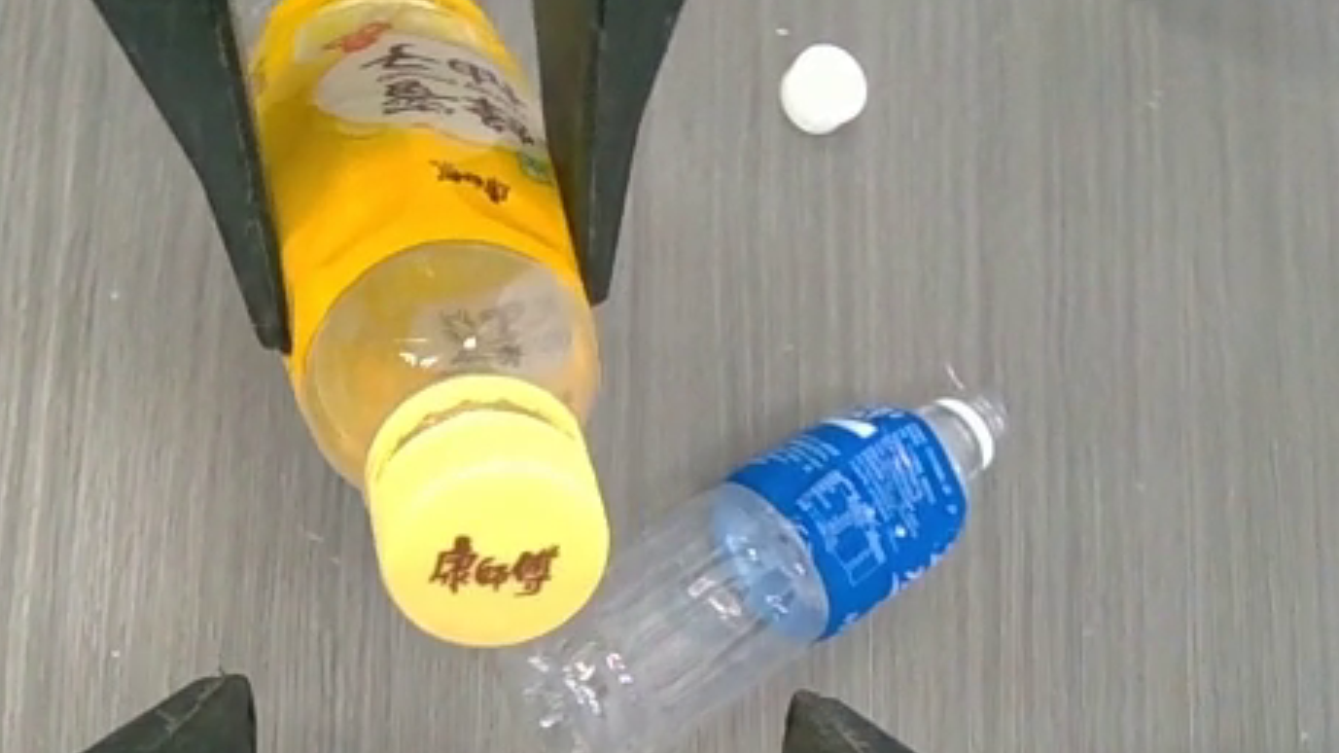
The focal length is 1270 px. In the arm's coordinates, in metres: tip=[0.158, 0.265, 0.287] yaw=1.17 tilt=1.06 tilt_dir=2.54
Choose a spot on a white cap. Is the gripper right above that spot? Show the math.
White cap: pixel (824, 86)
Spot straight below the gripper: (235, 732)
Error right in the picture ≈ 0.213 m
Error up in the picture ≈ 0.251 m
Picture right, in the arm's axes = (cos(yaw), sin(yaw)) = (cos(1.17), sin(1.17)) = (0.390, 0.921)
Picture up, in the arm's axes = (-sin(yaw), cos(yaw)) = (-0.921, 0.390)
Move = error right * picture right + error up * picture up = 0.213 * (0.390, 0.921) + 0.251 * (-0.921, 0.390) = (-0.148, 0.294) m
Goal = tip + move = (0.158, 0.265) + (-0.148, 0.294) = (0.010, 0.559) m
Length of the move = sqrt((-0.148)^2 + 0.294^2) = 0.329 m
Lined up (within 0.02 m)? 0.329 >= 0.02, so no
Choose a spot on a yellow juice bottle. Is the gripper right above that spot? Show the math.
Yellow juice bottle: pixel (415, 191)
Spot straight below the gripper: (235, 732)
Error right in the picture ≈ -0.001 m
Error up in the picture ≈ 0.083 m
Picture right, in the arm's axes = (cos(yaw), sin(yaw)) = (cos(1.17), sin(1.17)) = (0.390, 0.921)
Picture up, in the arm's axes = (-sin(yaw), cos(yaw)) = (-0.921, 0.390)
Move = error right * picture right + error up * picture up = -0.001 * (0.390, 0.921) + 0.083 * (-0.921, 0.390) = (-0.077, 0.031) m
Goal = tip + move = (0.158, 0.265) + (-0.077, 0.031) = (0.081, 0.296) m
Length of the move = sqrt((-0.077)^2 + 0.031^2) = 0.083 m
Lined up (within 0.02 m)? 0.083 >= 0.02, so no
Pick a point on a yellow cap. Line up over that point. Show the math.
Yellow cap: pixel (488, 547)
Spot straight below the gripper: (235, 732)
Error right in the picture ≈ -0.001 m
Error up in the picture ≈ 0.020 m
Picture right, in the arm's axes = (cos(yaw), sin(yaw)) = (cos(1.17), sin(1.17)) = (0.390, 0.921)
Picture up, in the arm's axes = (-sin(yaw), cos(yaw)) = (-0.921, 0.390)
Move = error right * picture right + error up * picture up = -0.001 * (0.390, 0.921) + 0.020 * (-0.921, 0.390) = (-0.019, 0.007) m
Goal = tip + move = (0.158, 0.265) + (-0.019, 0.007) = (0.139, 0.272) m
Length of the move = sqrt((-0.019)^2 + 0.007^2) = 0.02025 m
Lined up before moving (within 0.02 m)? 0.02025 >= 0.02, so no
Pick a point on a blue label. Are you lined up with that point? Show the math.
Blue label: pixel (870, 509)
Spot straight below the gripper: (235, 732)
Error right in the picture ≈ 0.198 m
Error up in the picture ≈ 0.075 m
Picture right, in the arm's axes = (cos(yaw), sin(yaw)) = (cos(1.17), sin(1.17)) = (0.390, 0.921)
Picture up, in the arm's axes = (-sin(yaw), cos(yaw)) = (-0.921, 0.390)
Move = error right * picture right + error up * picture up = 0.198 * (0.390, 0.921) + 0.075 * (-0.921, 0.390) = (0.008, 0.212) m
Goal = tip + move = (0.158, 0.265) + (0.008, 0.212) = (0.166, 0.477) m
Length of the move = sqrt(0.008^2 + 0.212^2) = 0.212 m
Lined up (within 0.02 m)? 0.212 >= 0.02, so no
